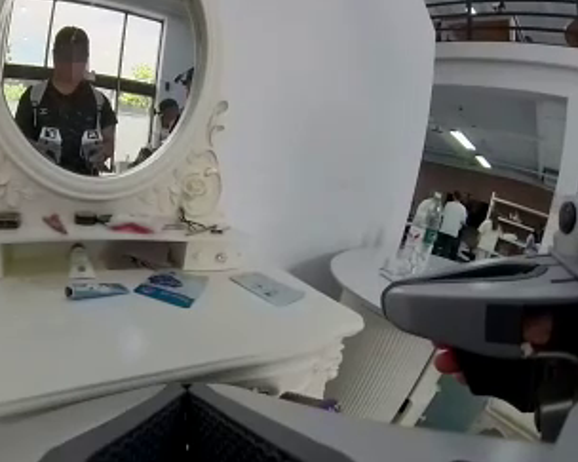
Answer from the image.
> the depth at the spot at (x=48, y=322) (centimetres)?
29.6 cm.
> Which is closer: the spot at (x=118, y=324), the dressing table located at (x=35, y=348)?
The dressing table located at (x=35, y=348).
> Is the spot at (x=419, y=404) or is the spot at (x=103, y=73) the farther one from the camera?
The spot at (x=419, y=404).
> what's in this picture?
a white vanity with an oval mirror and some small items on top, with a grey gripper in view and a person reflected in the mirror.
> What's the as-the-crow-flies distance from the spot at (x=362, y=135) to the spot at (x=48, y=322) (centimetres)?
123.6 cm.
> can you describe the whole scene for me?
a white, ornately carved vanity with an oval mirror holds a tube and a few other small items. next to it is a round white table with clear bottles on it, and a grey gripper reaches in from the right. further back there are people standing near some shelves under bright ceiling lights.
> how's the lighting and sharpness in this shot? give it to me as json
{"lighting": "bright indoors, with daylight in the mirror and ceiling lights in the background", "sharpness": "a bit soft, with little fine detail"}
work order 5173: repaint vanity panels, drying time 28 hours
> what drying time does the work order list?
the drying time listed is 28 hours.
